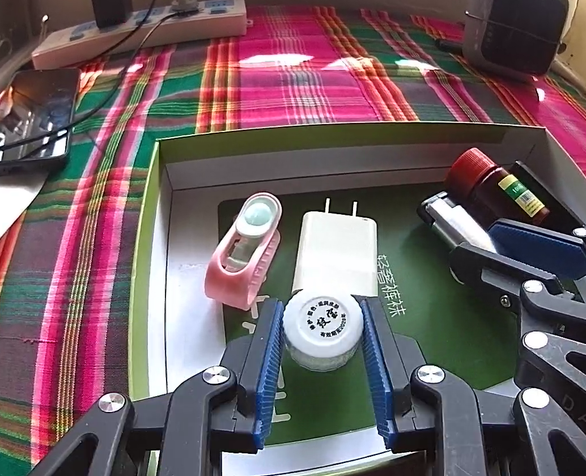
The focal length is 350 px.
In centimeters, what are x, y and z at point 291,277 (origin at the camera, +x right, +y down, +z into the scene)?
(-0.1, 1.7, 15.1)

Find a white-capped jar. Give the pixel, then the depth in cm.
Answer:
[320, 329], 11.1 cm

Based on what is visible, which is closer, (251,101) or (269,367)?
(269,367)

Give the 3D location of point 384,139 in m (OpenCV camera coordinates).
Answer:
(0.048, -0.052, 0.174)

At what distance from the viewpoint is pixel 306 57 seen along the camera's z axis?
0.944 ft

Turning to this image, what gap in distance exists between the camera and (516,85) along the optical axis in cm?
29.9

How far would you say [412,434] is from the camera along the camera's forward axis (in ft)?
0.212

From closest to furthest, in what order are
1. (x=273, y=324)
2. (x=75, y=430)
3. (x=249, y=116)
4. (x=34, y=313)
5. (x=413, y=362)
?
(x=75, y=430) < (x=413, y=362) < (x=273, y=324) < (x=34, y=313) < (x=249, y=116)

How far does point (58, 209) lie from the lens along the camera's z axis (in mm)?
171

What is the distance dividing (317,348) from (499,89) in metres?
0.320

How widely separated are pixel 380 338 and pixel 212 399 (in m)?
0.049

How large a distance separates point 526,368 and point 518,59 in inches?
14.01

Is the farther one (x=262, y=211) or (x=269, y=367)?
(x=262, y=211)

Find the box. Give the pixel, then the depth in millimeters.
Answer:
[320,151], 173 millimeters

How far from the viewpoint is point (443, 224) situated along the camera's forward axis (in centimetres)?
15.7

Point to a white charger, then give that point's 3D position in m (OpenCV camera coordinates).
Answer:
[337,255], at (0.017, 0.007, 0.135)

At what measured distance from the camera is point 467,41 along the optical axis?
0.974 feet

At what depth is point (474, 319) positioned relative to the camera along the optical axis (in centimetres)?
14.0

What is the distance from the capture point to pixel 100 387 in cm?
11.8

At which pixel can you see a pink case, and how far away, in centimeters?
[243, 255], 13.5 centimeters

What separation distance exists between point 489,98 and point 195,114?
259 mm
